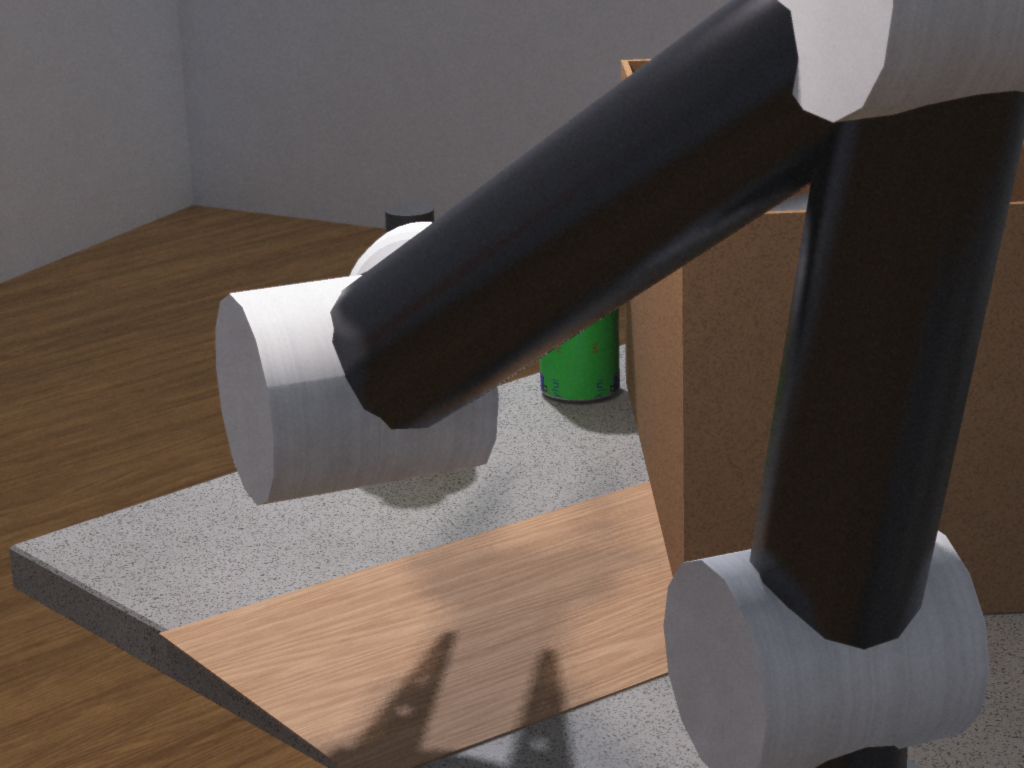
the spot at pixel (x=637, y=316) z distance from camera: 5 ft
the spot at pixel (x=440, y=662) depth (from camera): 4 ft
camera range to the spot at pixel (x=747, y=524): 4 ft
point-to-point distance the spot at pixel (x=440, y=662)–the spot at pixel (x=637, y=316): 1 ft
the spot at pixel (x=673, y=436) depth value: 4 ft
